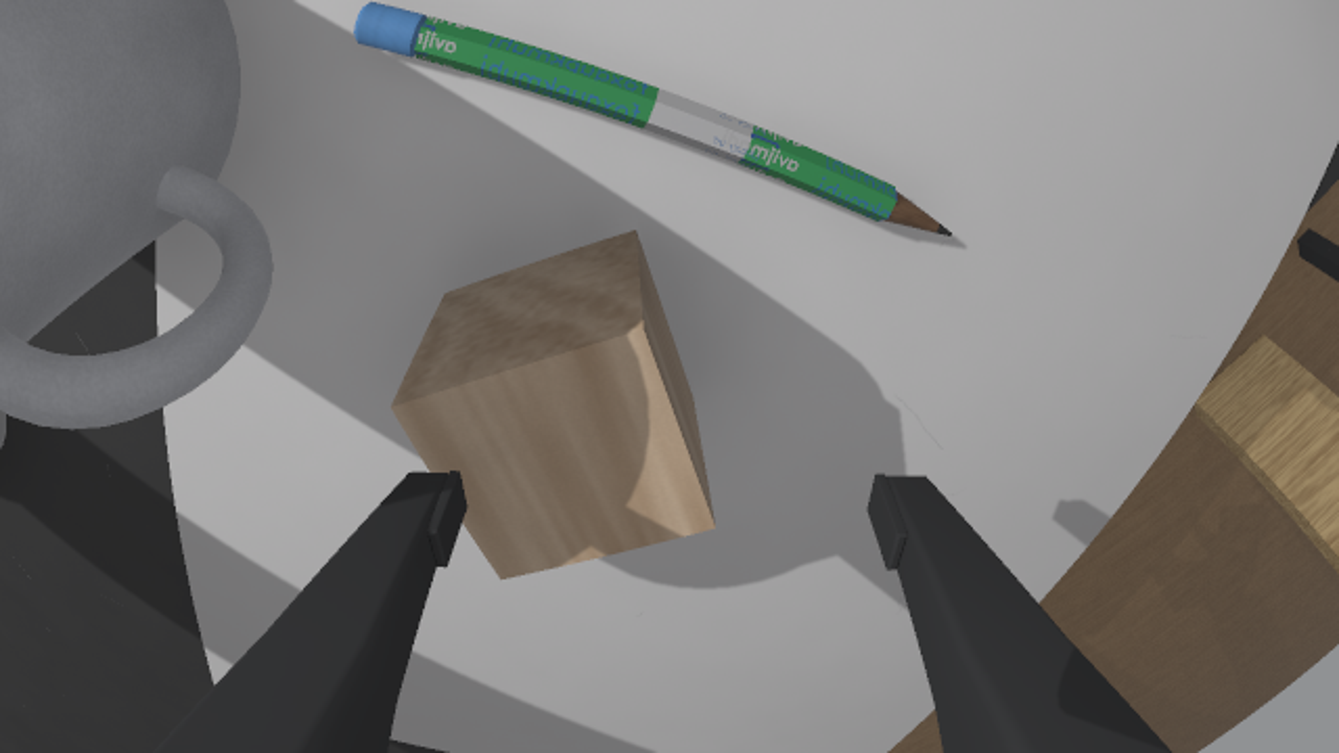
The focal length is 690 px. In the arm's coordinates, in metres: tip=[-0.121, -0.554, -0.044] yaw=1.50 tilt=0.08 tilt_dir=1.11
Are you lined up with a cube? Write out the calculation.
Cube: pixel (559, 411)
Going straight down, the gripper lands at: (661, 435)
Offset right in the image ≈ -0.019 m
Offset up in the image ≈ 0.007 m
Image right, in the arm's axes = (cos(yaw), sin(yaw)) = (cos(1.50), sin(1.50)) = (0.071, 0.997)
Image up, in the arm's axes = (-sin(yaw), cos(yaw)) = (-0.997, 0.071)
Move = offset right × image right + offset up × image up = -0.019 × (0.071, 0.997) + 0.007 × (-0.997, 0.071) = (-0.008, -0.018) m
Target = tip + move = (-0.121, -0.554) + (-0.008, -0.018) = (-0.129, -0.572) m
Distance to move = √((-0.008)² + (-0.018)²) = 0.01970 m
Lined up (within 0.02 m)? 0.01970 < 0.02, so yes
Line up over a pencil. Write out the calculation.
Pencil: pixel (637, 107)
Going straight down, the gripper lands at: (661, 435)
Offset right in the image ≈ -0.003 m
Offset up in the image ≈ 0.052 m
Image right, in the arm's axes = (cos(yaw), sin(yaw)) = (cos(1.50), sin(1.50)) = (0.071, 0.997)
Image up, in the arm's axes = (-sin(yaw), cos(yaw)) = (-0.997, 0.071)
Move = offset right × image right + offset up × image up = -0.003 × (0.071, 0.997) + 0.052 × (-0.997, 0.071) = (-0.052, 0.001) m
Target = tip + move = (-0.121, -0.554) + (-0.052, 0.001) = (-0.173, -0.553) m
Distance to move = √((-0.052)² + 0.001²) = 0.052 m
Lined up to begin with (within 0.02 m)? 0.052 ≥ 0.02, so no
